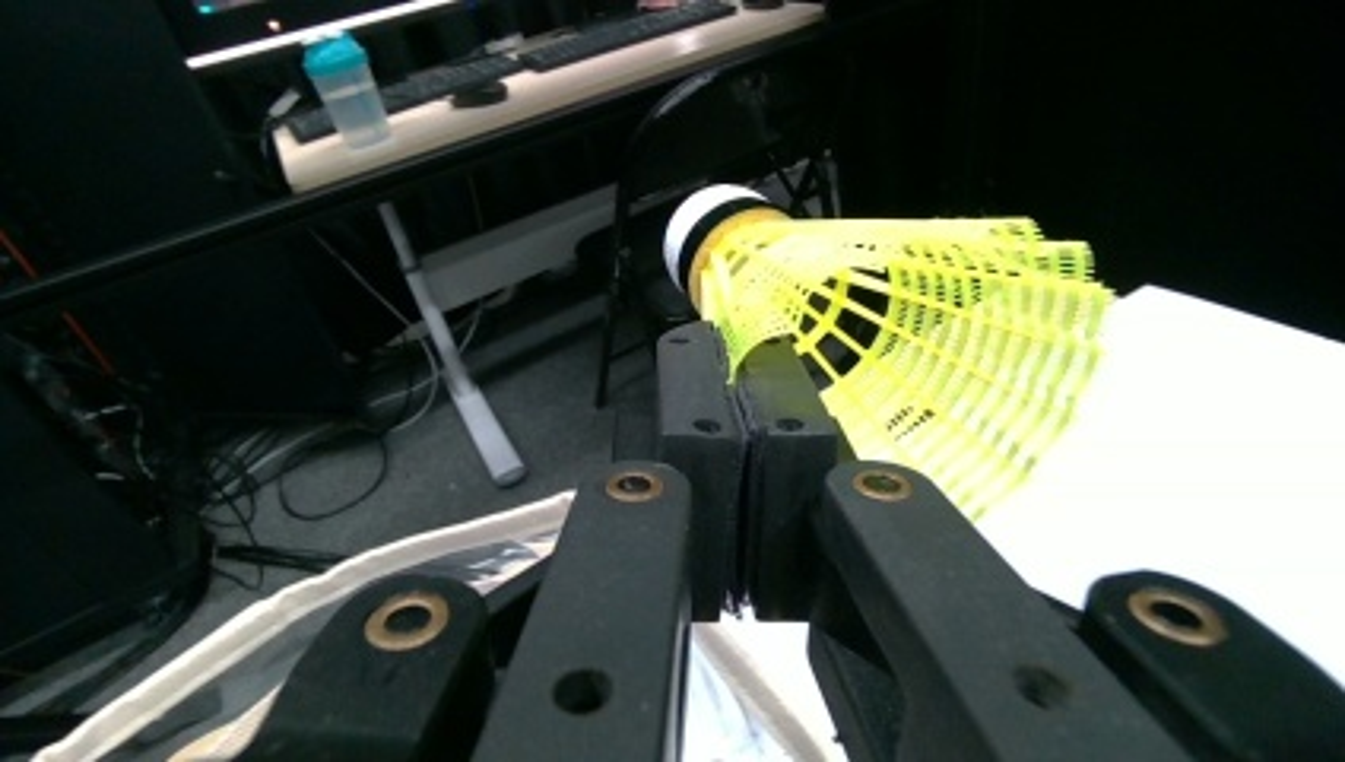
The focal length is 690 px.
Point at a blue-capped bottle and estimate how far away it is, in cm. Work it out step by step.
Location: (347, 87)
Edges: (321, 99), (372, 81)
Apparent span = √((372 − 321)² + (99 − 81)²) = 54 px
True span ≈ 8.4 cm
Depth = focal length × true span / apparent span = 690 × 8.4 / 54 = 107.3 cm
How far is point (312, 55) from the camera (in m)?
1.02
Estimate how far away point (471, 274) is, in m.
1.63
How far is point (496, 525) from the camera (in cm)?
21.0
